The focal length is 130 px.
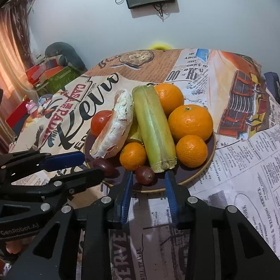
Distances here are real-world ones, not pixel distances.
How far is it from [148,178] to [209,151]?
0.277 feet

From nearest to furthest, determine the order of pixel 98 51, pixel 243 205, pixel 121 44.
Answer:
pixel 243 205 < pixel 121 44 < pixel 98 51

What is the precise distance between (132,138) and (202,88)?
210mm

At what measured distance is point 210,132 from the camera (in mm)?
155

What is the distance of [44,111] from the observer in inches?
12.53

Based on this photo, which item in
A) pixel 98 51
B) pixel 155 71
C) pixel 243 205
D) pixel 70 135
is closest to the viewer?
pixel 243 205

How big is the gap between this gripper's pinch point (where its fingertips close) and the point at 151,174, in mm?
5

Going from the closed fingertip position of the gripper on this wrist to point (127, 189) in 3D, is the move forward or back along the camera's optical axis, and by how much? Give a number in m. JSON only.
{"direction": "back", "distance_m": 0.038}

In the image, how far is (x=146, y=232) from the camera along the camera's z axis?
0.11m

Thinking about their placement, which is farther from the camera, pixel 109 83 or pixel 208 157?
pixel 109 83

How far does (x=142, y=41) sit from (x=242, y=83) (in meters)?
1.10

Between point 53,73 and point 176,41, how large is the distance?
1.26m

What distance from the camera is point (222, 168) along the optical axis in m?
0.14

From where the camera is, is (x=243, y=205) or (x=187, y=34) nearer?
(x=243, y=205)

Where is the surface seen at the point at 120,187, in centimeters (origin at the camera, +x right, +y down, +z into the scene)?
(-1.4, 3.4, 9.1)

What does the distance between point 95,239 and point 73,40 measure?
1.70 m

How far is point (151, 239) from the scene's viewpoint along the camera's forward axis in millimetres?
108

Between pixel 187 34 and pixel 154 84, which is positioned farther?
pixel 187 34

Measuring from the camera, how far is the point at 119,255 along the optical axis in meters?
0.10

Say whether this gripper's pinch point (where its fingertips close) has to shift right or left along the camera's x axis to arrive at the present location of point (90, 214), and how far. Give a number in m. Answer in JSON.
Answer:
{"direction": "left", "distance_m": 0.037}

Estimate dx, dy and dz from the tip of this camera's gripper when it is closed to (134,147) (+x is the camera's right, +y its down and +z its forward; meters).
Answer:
(-0.015, -0.030, 0.021)

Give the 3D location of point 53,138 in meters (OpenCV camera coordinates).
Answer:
(-0.195, -0.006, 0.256)

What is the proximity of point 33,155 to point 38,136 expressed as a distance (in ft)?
0.70

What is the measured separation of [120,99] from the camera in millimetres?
158

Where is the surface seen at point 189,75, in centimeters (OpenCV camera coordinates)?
(12.4, -16.6, 30.0)

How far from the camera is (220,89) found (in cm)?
23.6

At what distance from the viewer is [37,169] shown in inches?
4.57
